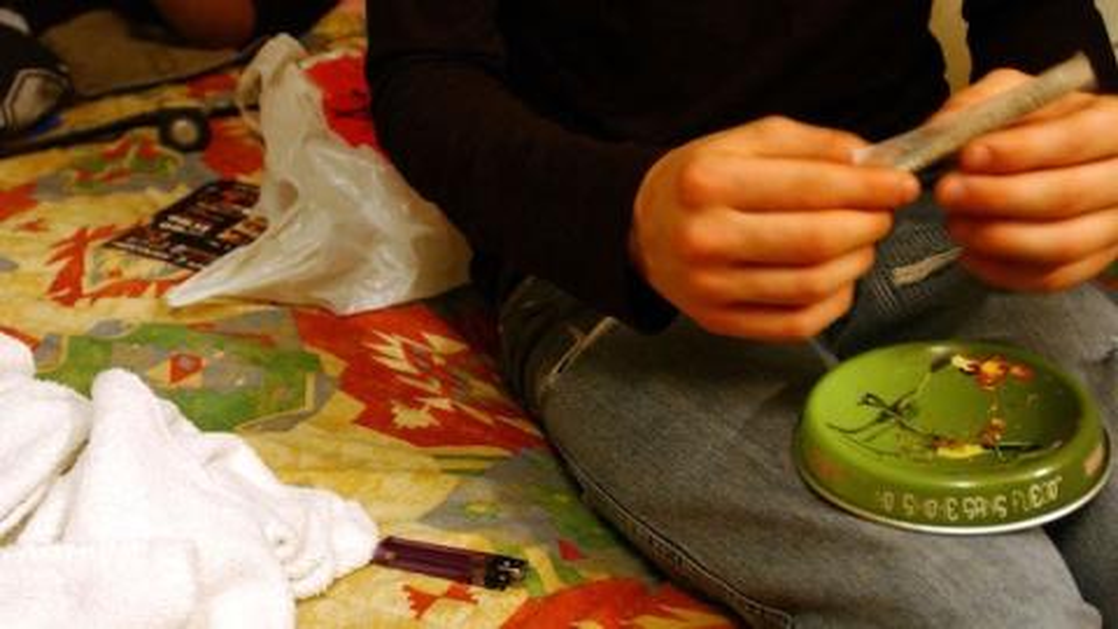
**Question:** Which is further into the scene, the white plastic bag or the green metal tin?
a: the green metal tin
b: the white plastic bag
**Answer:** b

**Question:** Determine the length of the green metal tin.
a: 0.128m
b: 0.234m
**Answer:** a

